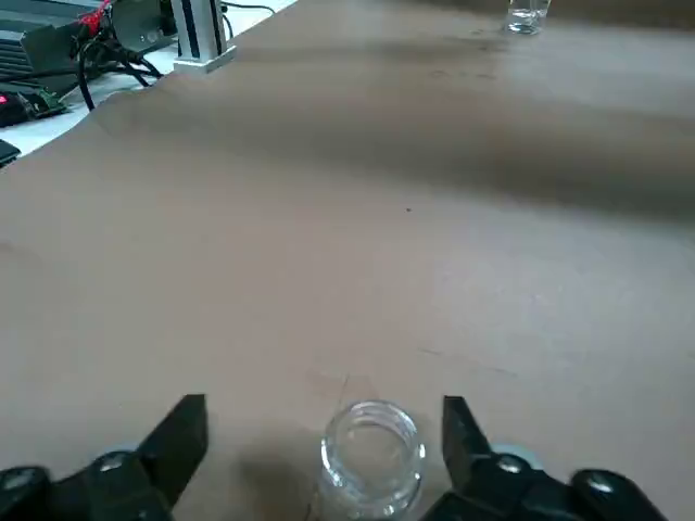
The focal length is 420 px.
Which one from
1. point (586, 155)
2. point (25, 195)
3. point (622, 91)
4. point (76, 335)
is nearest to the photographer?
point (76, 335)

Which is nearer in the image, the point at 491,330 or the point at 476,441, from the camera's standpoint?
the point at 476,441

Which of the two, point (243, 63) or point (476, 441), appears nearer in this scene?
point (476, 441)

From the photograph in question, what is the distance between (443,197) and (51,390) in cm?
25.3

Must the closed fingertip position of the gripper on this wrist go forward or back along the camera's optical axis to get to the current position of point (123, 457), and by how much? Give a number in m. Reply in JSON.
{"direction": "back", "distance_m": 0.057}

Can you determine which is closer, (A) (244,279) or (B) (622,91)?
(A) (244,279)

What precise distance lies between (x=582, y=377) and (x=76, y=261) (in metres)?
0.275

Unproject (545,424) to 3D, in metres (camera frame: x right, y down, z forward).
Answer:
(0.083, 0.067, 0.176)

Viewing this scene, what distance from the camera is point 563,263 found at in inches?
9.96

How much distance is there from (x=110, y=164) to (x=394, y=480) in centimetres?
30.3

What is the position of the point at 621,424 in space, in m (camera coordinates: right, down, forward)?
(0.116, 0.067, 0.177)

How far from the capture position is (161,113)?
0.390 metres

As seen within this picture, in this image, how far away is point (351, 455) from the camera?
0.161 meters

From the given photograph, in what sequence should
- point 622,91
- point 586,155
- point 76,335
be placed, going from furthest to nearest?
1. point 622,91
2. point 586,155
3. point 76,335

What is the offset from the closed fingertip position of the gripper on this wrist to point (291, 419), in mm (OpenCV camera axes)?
(-16, 13, 19)

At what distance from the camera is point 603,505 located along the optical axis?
0.084 m

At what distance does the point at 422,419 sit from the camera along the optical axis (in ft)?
0.579

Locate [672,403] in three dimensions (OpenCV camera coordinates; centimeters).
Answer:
(14.4, 6.1, 18.6)

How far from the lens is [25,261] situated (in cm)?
24.0

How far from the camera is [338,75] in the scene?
0.479 m

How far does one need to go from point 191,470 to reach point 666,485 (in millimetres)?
173

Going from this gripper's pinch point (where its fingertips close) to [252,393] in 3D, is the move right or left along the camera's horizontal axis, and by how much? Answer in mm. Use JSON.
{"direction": "left", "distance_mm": 34}

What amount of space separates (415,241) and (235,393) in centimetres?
14.1

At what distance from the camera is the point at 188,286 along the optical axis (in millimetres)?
229

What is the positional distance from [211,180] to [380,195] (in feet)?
0.408

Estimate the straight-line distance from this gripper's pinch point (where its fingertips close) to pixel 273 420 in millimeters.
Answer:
32

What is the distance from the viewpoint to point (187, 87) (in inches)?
17.28
